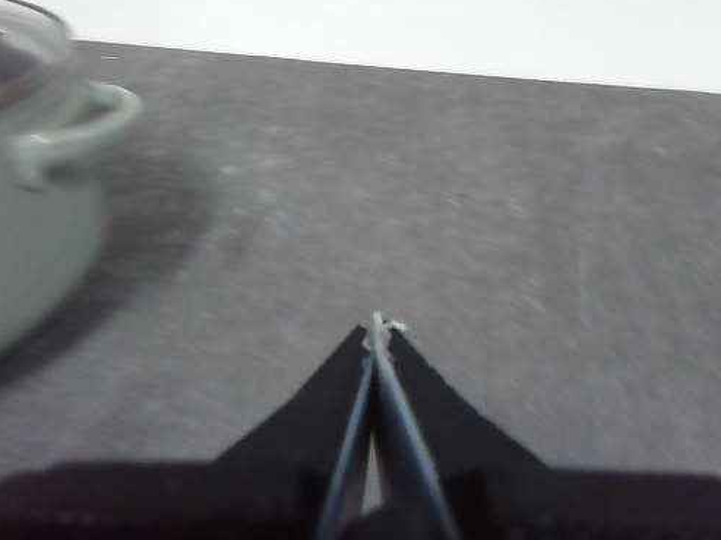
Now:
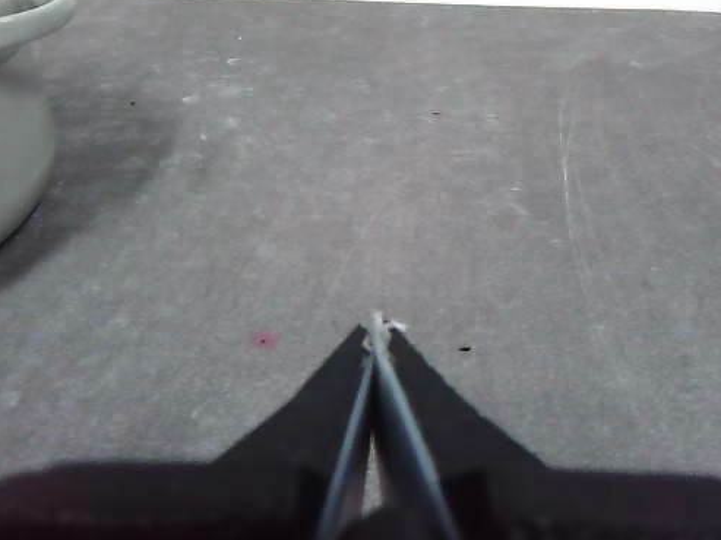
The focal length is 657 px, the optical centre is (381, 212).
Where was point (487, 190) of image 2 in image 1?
[506, 283]
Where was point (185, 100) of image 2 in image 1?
[225, 170]
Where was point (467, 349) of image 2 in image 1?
hidden
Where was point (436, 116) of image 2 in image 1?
[462, 199]
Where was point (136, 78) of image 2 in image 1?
[181, 145]
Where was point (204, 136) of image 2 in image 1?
[241, 211]
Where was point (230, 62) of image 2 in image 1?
[269, 131]
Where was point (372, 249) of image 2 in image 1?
hidden
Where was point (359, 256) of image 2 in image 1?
hidden
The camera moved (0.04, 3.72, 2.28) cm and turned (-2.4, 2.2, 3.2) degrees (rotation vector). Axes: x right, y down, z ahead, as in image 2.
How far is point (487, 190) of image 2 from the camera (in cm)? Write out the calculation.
In image 1: (506, 283)
Lens distortion: small
Corrected for the turn = (506, 283) rotated by (2.4, -2.2, -3.2) degrees = (483, 249)
Disparity in y = 249 - 190 = 59 px
Pixels from centre = 249 - 212 = 37 px
Depth = (focal length · move down - pixels from centre · move ahead) / disparity = (657 · 3.72 - 37 · 2.28) / 59 = (2444.04 - 84.36) / 59 = 2359.68 / 59 = 40.0 cm
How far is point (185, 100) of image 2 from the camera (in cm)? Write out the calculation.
In image 1: (225, 170)
Lens distortion: small
Corrected for the turn = (225, 170) rotated by (2.4, -2.2, -3.2) degrees = (195, 151)
Disparity in y = 151 - 100 = 51 px
Pixels from centre = 151 - 212 = -61 px
Depth = (focal length · move down - pixels from centre · move ahead) / disparity = (657 · 3.72 - (-61) · 2.28) / 51 = (2444.04 - (-139.08)) / 51 = 2583.12 / 51 = 50.6 cm
